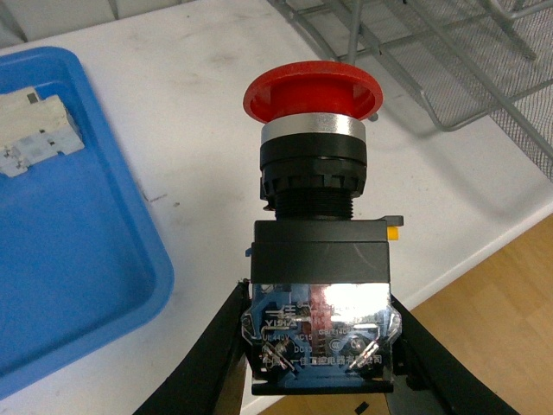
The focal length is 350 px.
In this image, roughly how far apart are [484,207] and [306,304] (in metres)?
0.350

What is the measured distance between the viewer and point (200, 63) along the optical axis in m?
0.418

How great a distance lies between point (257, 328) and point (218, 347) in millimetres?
10

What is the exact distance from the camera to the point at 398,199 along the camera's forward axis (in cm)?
35.2

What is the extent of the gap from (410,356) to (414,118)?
383 millimetres

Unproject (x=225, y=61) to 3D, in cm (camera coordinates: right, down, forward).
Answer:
(-6.3, -18.5, 42.3)

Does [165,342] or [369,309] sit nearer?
[369,309]

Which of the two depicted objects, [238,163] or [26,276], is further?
[238,163]

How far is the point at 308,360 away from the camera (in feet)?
0.244

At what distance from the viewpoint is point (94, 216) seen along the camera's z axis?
307mm

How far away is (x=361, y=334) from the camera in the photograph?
2.99 inches

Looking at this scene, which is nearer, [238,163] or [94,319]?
[94,319]

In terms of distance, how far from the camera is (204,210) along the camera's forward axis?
1.060 feet

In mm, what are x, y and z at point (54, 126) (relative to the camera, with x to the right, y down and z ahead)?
(-199, -77, 308)

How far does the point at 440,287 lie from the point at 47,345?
1.084ft

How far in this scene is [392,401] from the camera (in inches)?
3.17

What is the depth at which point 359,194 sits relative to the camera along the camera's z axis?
88 millimetres

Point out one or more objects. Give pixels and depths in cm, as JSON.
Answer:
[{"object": "white block", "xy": [34, 135], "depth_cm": 30.3}, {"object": "button", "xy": [314, 217], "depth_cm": 8.2}]
